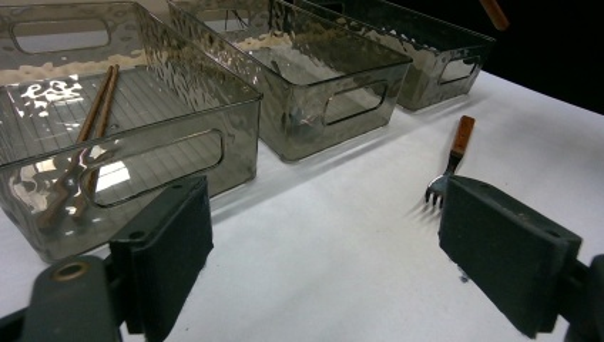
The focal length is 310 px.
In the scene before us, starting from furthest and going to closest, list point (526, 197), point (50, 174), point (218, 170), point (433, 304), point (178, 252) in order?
1. point (526, 197)
2. point (218, 170)
3. point (433, 304)
4. point (50, 174)
5. point (178, 252)

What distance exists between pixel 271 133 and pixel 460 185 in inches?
8.24

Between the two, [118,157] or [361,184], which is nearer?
[118,157]

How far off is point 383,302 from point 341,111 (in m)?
0.23

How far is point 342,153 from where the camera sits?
30.4 cm

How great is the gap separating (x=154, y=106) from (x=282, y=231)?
206 millimetres

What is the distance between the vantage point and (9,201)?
0.15 meters

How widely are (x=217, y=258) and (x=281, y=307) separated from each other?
0.05 meters

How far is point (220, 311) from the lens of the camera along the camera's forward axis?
17.4 centimetres

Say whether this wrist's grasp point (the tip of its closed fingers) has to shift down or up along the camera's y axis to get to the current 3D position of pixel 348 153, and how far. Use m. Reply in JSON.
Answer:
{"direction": "up", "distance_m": 0.025}

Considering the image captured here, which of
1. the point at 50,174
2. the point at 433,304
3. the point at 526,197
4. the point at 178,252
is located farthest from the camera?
the point at 526,197

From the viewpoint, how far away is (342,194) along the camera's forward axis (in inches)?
10.22

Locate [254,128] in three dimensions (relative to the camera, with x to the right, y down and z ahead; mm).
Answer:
(-35, -31, 224)

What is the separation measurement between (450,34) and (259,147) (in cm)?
35.2

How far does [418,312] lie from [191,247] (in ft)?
0.52

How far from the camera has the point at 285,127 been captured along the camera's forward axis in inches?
10.15

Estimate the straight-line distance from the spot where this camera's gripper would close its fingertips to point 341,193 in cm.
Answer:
15.0

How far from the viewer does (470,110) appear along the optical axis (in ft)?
1.36

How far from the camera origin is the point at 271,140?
286mm

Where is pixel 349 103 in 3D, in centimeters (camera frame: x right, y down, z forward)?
(5.8, -8.3, 37.8)

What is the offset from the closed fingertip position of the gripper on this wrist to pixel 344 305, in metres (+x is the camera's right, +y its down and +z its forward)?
(0.016, 0.073, 0.072)

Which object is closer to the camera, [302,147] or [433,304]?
[433,304]

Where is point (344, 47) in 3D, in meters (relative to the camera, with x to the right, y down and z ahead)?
(0.051, -0.150, 0.374)

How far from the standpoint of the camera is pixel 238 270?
195 millimetres

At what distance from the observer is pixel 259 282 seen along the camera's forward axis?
0.19m

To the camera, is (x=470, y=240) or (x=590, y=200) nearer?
(x=470, y=240)

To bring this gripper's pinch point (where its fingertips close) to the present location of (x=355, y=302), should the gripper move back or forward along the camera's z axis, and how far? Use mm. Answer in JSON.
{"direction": "forward", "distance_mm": 74}
